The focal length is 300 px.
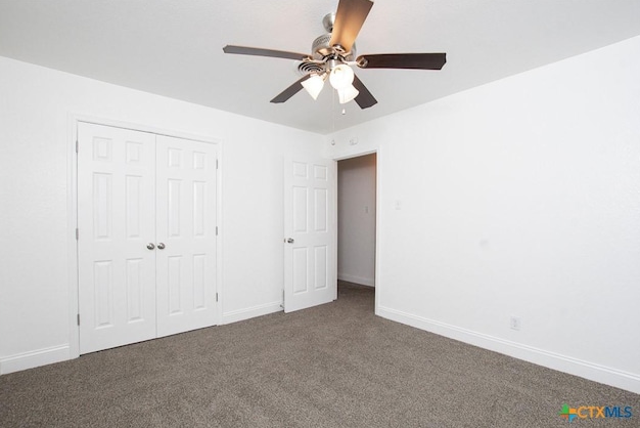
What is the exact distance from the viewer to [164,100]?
124 inches

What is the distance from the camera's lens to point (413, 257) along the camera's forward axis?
11.3 feet

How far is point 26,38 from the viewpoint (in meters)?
2.11

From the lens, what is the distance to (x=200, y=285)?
3.38 m

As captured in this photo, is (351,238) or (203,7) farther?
(351,238)

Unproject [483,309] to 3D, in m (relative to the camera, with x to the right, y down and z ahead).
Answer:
(1.56, 0.91, 2.88)

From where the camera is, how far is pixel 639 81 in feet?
6.95

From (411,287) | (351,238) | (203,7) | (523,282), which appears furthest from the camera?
(351,238)

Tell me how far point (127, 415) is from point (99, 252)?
152 cm

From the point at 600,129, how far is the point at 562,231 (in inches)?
31.7

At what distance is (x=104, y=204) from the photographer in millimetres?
2815

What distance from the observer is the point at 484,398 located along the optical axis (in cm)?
206

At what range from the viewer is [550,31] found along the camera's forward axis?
2.03m

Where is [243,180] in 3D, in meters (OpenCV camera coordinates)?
(-0.93, -0.41, 3.71)

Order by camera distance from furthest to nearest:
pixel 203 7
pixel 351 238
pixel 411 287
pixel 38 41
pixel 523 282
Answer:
pixel 351 238
pixel 411 287
pixel 523 282
pixel 38 41
pixel 203 7

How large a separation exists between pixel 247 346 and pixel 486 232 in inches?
99.1

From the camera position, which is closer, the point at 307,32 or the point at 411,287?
the point at 307,32

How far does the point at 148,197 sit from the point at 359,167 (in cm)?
367

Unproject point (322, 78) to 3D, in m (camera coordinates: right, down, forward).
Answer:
(0.02, -0.86, 1.91)

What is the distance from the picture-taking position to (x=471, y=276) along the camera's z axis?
2.96m

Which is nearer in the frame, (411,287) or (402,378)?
(402,378)

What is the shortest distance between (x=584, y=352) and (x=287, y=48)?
323cm

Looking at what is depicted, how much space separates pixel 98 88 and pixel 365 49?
7.97 ft
